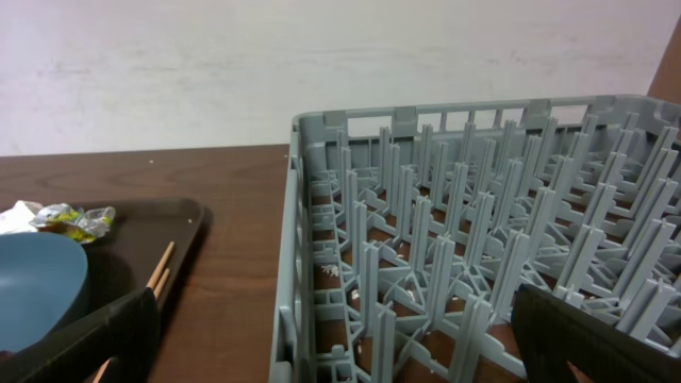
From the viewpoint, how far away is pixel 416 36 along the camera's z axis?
1.750ft

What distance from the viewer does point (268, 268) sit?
349mm

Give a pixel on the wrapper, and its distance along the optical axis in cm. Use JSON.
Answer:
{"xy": [75, 219], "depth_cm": 34.6}

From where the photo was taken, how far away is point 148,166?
0.563 meters

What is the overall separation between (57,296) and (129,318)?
0.312 meters

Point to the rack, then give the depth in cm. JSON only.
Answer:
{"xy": [479, 245], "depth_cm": 30.3}

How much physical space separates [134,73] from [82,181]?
187 mm

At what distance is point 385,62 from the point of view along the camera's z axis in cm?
55.2

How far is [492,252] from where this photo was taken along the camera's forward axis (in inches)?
12.80

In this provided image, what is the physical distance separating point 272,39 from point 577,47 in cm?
48.4

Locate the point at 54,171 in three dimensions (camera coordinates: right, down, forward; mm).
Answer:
(-458, -29, 555)

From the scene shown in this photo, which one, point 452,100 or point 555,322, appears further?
point 452,100

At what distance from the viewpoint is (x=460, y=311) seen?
28.0 cm

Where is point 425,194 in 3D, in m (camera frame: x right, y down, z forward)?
(0.112, 0.005, 0.441)

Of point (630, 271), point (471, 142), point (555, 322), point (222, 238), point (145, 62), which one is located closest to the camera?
point (555, 322)

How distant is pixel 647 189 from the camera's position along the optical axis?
37.8 centimetres

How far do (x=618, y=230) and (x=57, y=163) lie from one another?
2.631ft

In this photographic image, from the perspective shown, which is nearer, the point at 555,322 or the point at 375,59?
the point at 555,322

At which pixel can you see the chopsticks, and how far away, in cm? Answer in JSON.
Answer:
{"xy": [158, 272], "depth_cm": 33.7}

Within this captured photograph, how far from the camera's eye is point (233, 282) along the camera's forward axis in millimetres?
333
